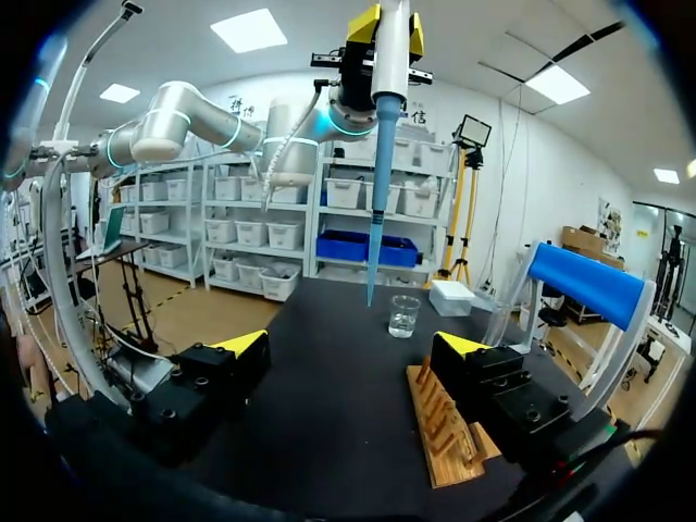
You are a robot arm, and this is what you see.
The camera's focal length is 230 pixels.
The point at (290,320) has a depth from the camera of 0.524 metres.
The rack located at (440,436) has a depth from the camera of 0.207 metres.
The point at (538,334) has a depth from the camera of 1.577 metres.
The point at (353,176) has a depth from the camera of 2.210 metres.
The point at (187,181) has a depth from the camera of 1.880 metres.
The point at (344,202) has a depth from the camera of 1.837 metres.
